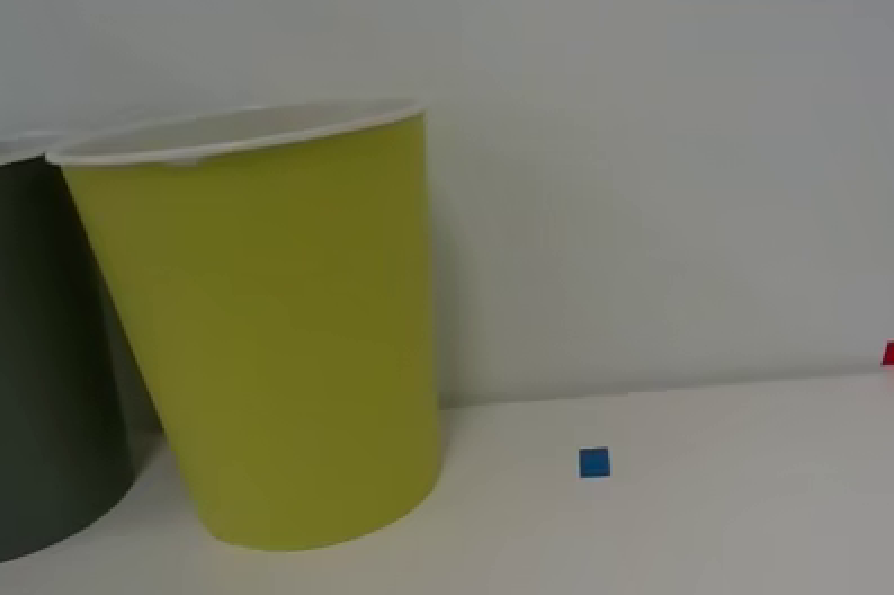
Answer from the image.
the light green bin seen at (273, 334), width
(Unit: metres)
0.175 m wide.
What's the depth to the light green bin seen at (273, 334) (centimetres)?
It's about 46.4 cm away.
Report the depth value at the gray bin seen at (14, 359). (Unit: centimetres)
Its depth is about 53.0 cm.
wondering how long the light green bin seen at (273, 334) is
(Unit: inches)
11.1 in, roughly.
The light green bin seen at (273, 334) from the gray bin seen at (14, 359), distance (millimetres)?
Estimated: 184 mm.
